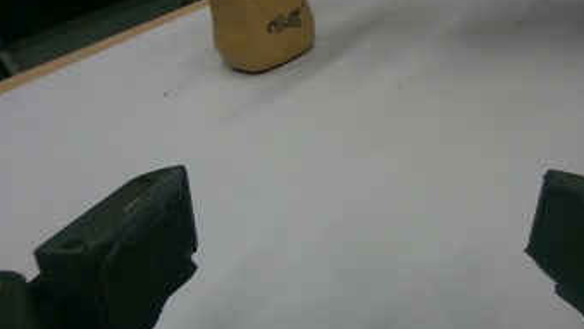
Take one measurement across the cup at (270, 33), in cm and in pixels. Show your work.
Actual span: about 7.9 cm
Opposite edges: (214, 33), (314, 33)
Span in the image = 314 - 214 = 100 px
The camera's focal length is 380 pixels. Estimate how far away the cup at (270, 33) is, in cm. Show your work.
Depth = focal length * actual span / span in the image = 380 * 7.9 / 100 = 30.0 cm
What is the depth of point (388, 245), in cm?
16.8
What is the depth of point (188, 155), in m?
0.23
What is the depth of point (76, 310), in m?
0.07
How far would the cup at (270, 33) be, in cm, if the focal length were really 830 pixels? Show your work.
Depth = focal length * actual span / span in the image = 830 * 7.9 / 100 = 65.6 cm
